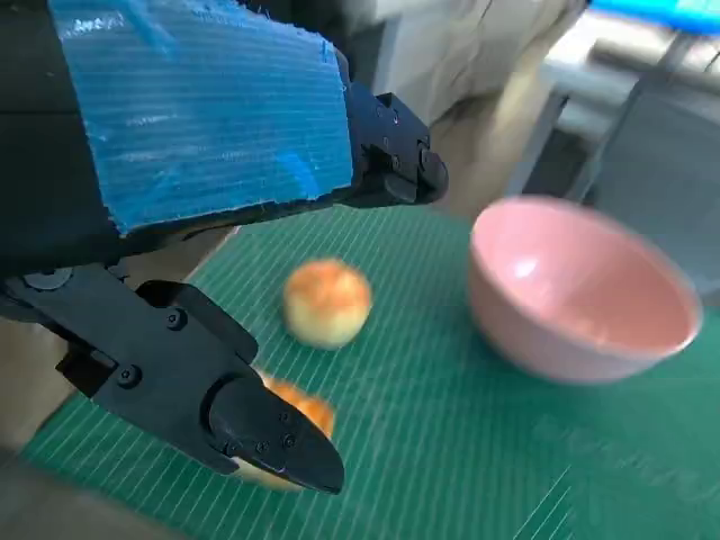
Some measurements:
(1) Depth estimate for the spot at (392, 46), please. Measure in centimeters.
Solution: 144 cm.
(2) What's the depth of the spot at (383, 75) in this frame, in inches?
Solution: 59 in.
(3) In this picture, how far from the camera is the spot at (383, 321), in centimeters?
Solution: 42 cm.
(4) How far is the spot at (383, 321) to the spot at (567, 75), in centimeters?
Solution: 89 cm.
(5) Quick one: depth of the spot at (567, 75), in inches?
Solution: 39 in.
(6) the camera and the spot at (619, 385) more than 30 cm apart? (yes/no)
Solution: Yes.
